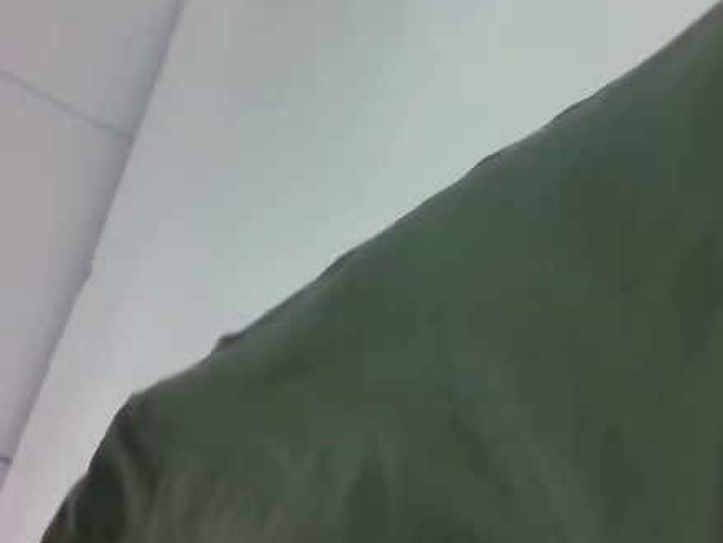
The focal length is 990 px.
Operator: Give the depth of the point at (x=66, y=431) relative to the camera. No need to be exact.
Robot: about 86 cm
Operator: Guess how far the point at (x=488, y=148) is from the lens. No need to be exact.
Robot: about 42 cm
Operator: Quick check: how far is the point at (x=488, y=148) from the point at (x=84, y=458)? No need to be exact.
Robot: about 47 cm
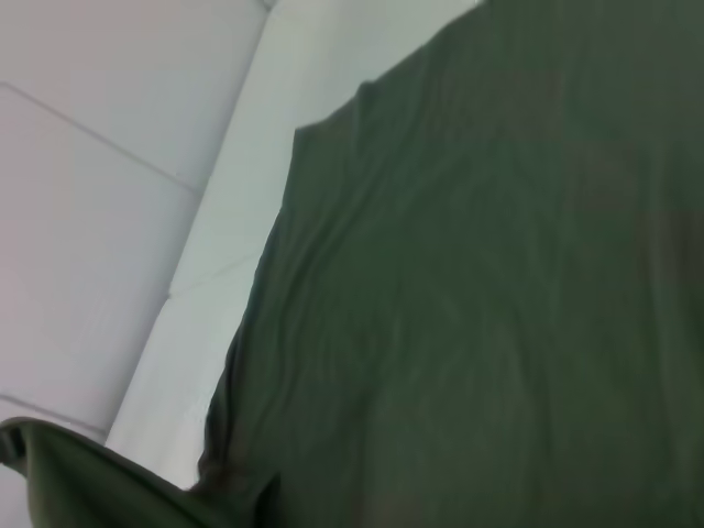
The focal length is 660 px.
Operator: Give the depth of the point at (x=364, y=248) relative to the camera. No need to be exact.
Robot: about 55 cm
Operator: Guess how far the point at (x=433, y=251) is from the lens. No need to be exact.
Robot: about 47 cm
Operator: Quick check: how far is the point at (x=364, y=248) from the point at (x=360, y=321)? No need to be exact.
Robot: about 7 cm
